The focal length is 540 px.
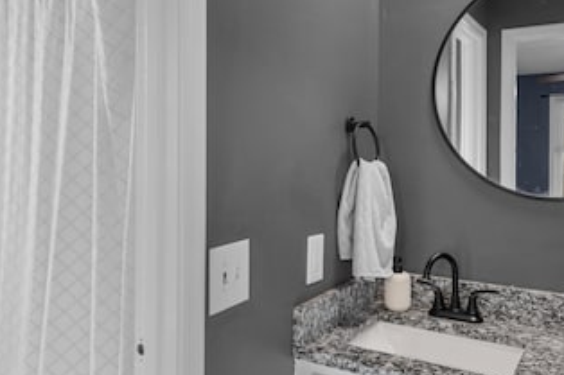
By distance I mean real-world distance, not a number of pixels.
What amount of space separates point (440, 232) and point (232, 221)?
841mm

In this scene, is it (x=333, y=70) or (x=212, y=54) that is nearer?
(x=212, y=54)

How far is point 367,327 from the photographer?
1612 mm

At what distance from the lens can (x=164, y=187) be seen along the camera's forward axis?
106 cm

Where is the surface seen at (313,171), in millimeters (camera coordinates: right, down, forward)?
(85, -47, 1484)

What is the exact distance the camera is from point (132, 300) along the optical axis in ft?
4.78

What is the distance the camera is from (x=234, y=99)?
3.87ft

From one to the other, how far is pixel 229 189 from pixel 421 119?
2.81 ft

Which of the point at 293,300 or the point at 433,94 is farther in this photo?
the point at 433,94

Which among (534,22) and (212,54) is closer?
(212,54)

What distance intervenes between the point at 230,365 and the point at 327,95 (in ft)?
2.52

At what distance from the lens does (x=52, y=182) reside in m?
1.66

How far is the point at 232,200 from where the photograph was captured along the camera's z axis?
1.19 metres

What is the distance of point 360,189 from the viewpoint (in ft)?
5.31

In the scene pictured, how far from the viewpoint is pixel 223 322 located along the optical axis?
1175 mm

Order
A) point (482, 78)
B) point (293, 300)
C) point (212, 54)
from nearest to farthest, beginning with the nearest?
1. point (212, 54)
2. point (293, 300)
3. point (482, 78)

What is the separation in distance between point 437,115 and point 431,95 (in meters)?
0.07

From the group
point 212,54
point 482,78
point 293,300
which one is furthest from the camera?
point 482,78

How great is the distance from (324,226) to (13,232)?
1016 mm

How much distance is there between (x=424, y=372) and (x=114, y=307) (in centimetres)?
83

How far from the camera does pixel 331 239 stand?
160 cm

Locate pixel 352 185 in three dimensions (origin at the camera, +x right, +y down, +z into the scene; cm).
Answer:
(21, -1, 165)

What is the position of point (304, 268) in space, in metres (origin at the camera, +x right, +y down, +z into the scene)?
(0.06, 0.21, 1.47)
